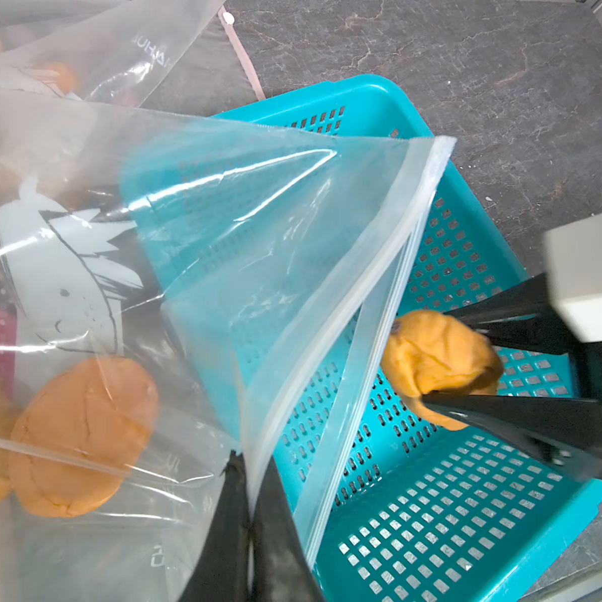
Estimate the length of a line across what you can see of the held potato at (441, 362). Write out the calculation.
True size ~ 5.7 cm
Opposite edges: (411, 411), (465, 325)
Apparent size = sqrt((465 - 411)**2 + (411 - 325)**2) = 102 px
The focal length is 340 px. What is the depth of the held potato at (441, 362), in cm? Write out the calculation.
Distance = focal length * true size / apparent size = 340 * 5.7 / 102 = 19.0 cm
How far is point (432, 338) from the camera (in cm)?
19.0
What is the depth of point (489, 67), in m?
0.503
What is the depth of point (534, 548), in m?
0.207
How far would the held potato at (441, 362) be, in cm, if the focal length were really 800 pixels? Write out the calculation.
Distance = focal length * true size / apparent size = 800 * 5.7 / 102 = 44.7 cm
